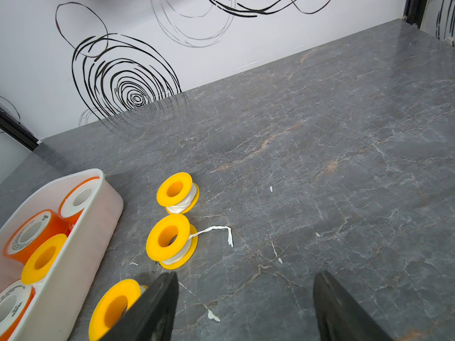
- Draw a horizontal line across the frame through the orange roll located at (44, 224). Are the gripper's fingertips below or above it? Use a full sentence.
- The gripper's fingertips appear below the orange roll located at (44, 224) in the frame.
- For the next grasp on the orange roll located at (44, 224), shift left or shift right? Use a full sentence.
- From the hand's current position, the orange roll located at (44, 224) is to the left.
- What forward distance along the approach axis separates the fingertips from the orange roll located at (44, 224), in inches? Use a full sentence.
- Moving straight along its axis, the tool tip reaches the level of the orange roll located at (44, 224) after 6.5 inches.
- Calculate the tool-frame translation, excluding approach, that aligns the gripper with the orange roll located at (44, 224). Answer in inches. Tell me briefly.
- Go 11.6 inches to the left and 4.7 inches down.
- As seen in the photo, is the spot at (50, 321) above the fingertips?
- No.
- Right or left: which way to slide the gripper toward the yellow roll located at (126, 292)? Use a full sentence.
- Aligning the TCP with the yellow roll located at (126, 292) requires a shift to the left.
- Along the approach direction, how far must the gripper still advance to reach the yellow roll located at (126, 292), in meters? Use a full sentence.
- In the gripper's forward direction, the gap from the tips to the yellow roll located at (126, 292) measures 0.079 meters.
